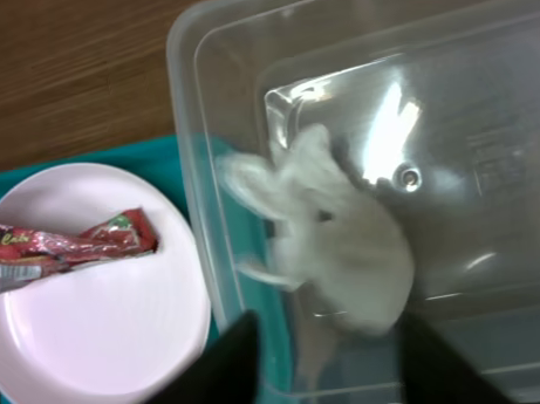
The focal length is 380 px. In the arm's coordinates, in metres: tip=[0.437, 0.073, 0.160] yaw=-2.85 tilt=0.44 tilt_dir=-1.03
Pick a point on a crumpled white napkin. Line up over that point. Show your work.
Crumpled white napkin: pixel (337, 246)
Spot straight below the gripper: (355, 248)
Error right in the image ≈ -0.011 m
Error up in the image ≈ 0.001 m
Image right, in the arm's axes = (cos(yaw), sin(yaw)) = (cos(-2.85), sin(-2.85)) = (-0.958, -0.287)
Image up, in the arm's axes = (-sin(yaw), cos(yaw)) = (0.287, -0.958)
Move = error right × image right + error up × image up = -0.011 × (-0.958, -0.287) + 0.001 × (0.287, -0.958) = (0.011, 0.002) m
Target = tip + move = (0.437, 0.073) + (0.011, 0.002) = (0.448, 0.075) m
Distance to move = √(0.011² + 0.002²) = 0.011 m
Lined up before moving (within 0.02 m)? 0.011 < 0.02, so yes
